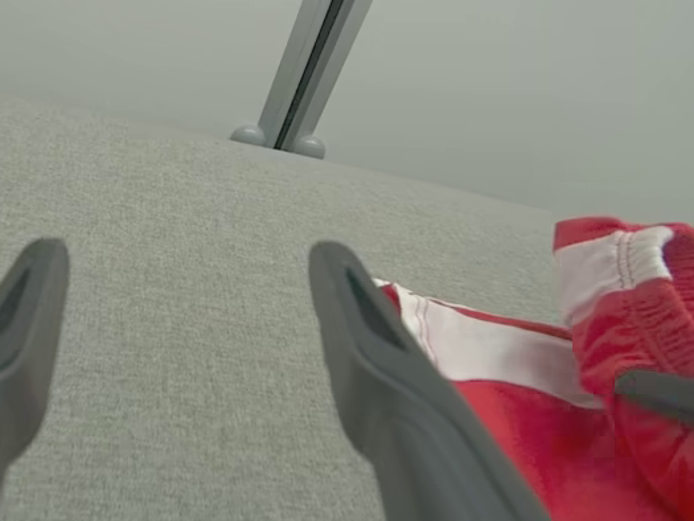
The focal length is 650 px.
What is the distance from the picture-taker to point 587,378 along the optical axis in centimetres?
26.4

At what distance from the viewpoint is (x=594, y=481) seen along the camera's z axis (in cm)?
27.0

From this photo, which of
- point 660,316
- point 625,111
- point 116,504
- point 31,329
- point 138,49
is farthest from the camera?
point 625,111

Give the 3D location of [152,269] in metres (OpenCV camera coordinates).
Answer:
(-0.084, 0.004, 0.274)

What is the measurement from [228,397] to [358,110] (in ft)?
1.853

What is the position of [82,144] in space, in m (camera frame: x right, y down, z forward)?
(-0.146, -0.065, 0.339)

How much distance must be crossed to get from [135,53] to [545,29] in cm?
44.6

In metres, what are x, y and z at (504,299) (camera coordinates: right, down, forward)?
(0.081, 0.020, 0.368)

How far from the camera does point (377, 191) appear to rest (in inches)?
16.99

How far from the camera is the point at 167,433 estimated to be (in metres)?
0.215

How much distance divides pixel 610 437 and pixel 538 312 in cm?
9.4

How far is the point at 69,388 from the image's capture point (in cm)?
21.2

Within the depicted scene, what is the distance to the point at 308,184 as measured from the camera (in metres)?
0.405

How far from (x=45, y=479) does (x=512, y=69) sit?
70.3 cm

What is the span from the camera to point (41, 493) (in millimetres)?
182

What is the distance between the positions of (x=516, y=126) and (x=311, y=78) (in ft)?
0.853

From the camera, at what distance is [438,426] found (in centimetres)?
7.6

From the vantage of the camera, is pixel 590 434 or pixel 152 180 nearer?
pixel 590 434

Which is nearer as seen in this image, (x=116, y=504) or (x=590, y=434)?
(x=116, y=504)

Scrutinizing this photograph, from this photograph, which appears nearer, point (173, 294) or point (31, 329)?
point (31, 329)

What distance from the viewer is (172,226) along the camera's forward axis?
0.304 meters

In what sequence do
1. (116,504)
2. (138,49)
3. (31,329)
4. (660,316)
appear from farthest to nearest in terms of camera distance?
(138,49) > (660,316) > (116,504) > (31,329)

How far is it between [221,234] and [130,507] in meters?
0.153
